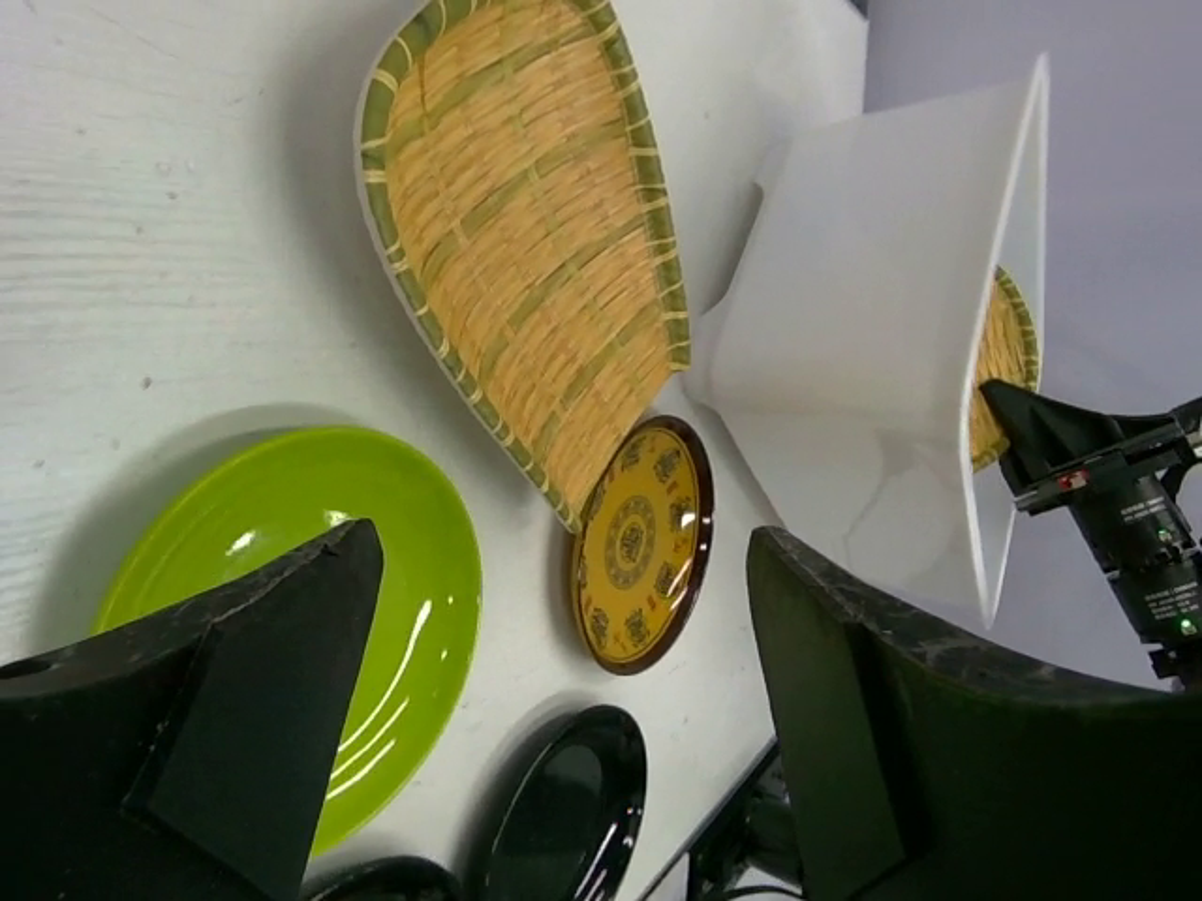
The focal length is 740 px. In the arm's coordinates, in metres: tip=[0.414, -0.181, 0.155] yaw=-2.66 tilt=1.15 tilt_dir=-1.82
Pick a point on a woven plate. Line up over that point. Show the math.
Woven plate: at (515, 196)
Spot straight below the gripper: (231, 483)
Gap right in the picture ≈ 0.133 m
Gap up in the picture ≈ 0.104 m
Picture right, in the arm's axes = (cos(yaw), sin(yaw)) = (cos(-2.66), sin(-2.66)) = (-0.886, -0.463)
Picture up, in the arm's axes = (-sin(yaw), cos(yaw)) = (0.463, -0.886)
Move = gap right · picture right + gap up · picture up = 0.133 · (-0.886, -0.463) + 0.104 · (0.463, -0.886) = (-0.070, -0.154) m
Target = tip + move = (0.414, -0.181) + (-0.070, -0.154) = (0.344, -0.335) m
Distance to move = √((-0.070)² + (-0.154)²) = 0.169 m
Lined up before the move (within 0.02 m)? 0.169 ≥ 0.02, so no
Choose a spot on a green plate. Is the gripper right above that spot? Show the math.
Green plate: at (297, 483)
Spot straight below the gripper: (231, 483)
Gap right in the picture ≈ 0.025 m
Gap up in the picture ≈ -0.004 m
Picture right, in the arm's axes = (cos(yaw), sin(yaw)) = (cos(-2.66), sin(-2.66)) = (-0.886, -0.463)
Picture up, in the arm's axes = (-sin(yaw), cos(yaw)) = (0.463, -0.886)
Move = gap right · picture right + gap up · picture up = 0.025 · (-0.886, -0.463) + (-0.004) · (0.463, -0.886) = (-0.024, -0.008) m
Target = tip + move = (0.414, -0.181) + (-0.024, -0.008) = (0.390, -0.189) m
Distance to move = √((-0.024)² + (-0.008)²) = 0.025 m
Lined up (within 0.02 m)? 0.025 ≥ 0.02, so no
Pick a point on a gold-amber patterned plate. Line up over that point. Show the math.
Gold-amber patterned plate: at (641, 552)
Spot straight below the gripper: (231, 483)
Gap right in the picture ≈ 0.259 m
Gap up in the picture ≈ -0.080 m
Picture right, in the arm's axes = (cos(yaw), sin(yaw)) = (cos(-2.66), sin(-2.66)) = (-0.886, -0.463)
Picture up, in the arm's axes = (-sin(yaw), cos(yaw)) = (0.463, -0.886)
Move = gap right · picture right + gap up · picture up = 0.259 · (-0.886, -0.463) + (-0.080) · (0.463, -0.886) = (-0.267, -0.049) m
Target = tip + move = (0.414, -0.181) + (-0.267, -0.049) = (0.147, -0.230) m
Distance to move = √((-0.267)² + (-0.049)²) = 0.271 m
Lined up before the move (within 0.02 m)? 0.271 ≥ 0.02, so no
